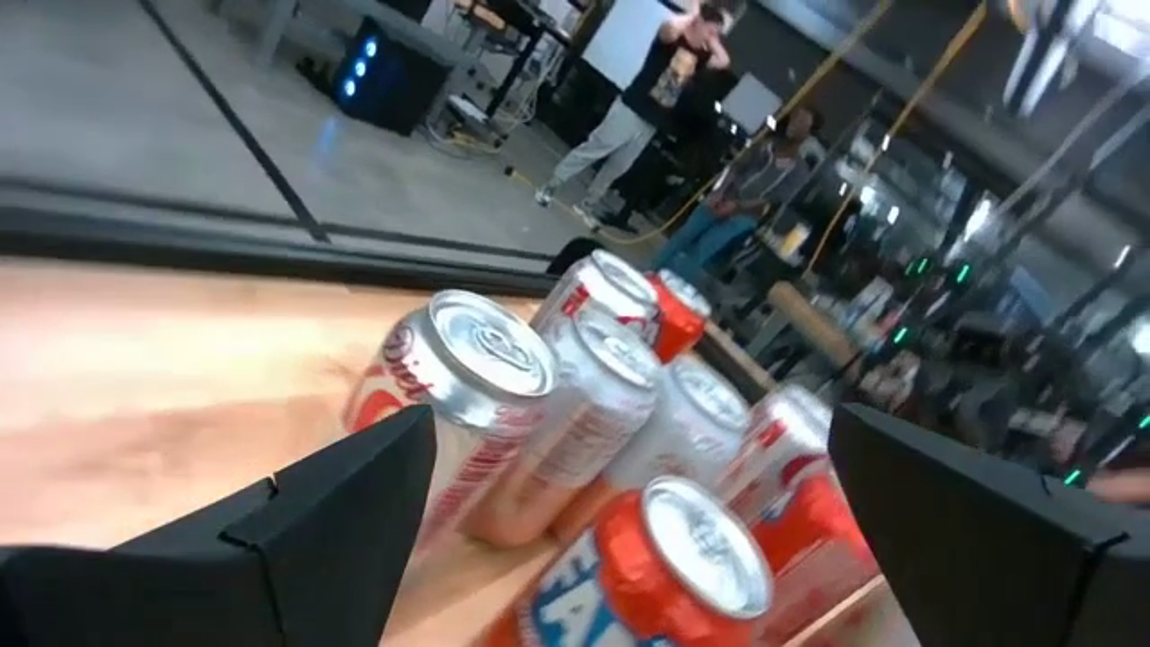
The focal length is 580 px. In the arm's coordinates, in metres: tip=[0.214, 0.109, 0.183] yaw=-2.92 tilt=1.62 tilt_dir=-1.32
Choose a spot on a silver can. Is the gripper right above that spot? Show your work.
Silver can: at (604, 284)
Where the gripper would land: below the picture
Offset right in the picture ≈ 0.025 m
Offset up in the picture ≈ 0.283 m
Picture right, in the arm's axes = (cos(yaw), sin(yaw)) = (cos(-2.92), sin(-2.92)) = (-0.976, -0.220)
Picture up, in the arm's axes = (-sin(yaw), cos(yaw)) = (0.220, -0.976)
Move = offset right × picture right + offset up × picture up = 0.025 × (-0.976, -0.220) + 0.283 × (0.220, -0.976) = (0.038, -0.282) m
New position = tip + move = (0.214, 0.109) + (0.038, -0.282) = (0.252, -0.173) m
Distance to move = √(0.038² + (-0.282)²) = 0.285 m
Lined up (within 0.02 m)? 0.285 ≥ 0.02, so no
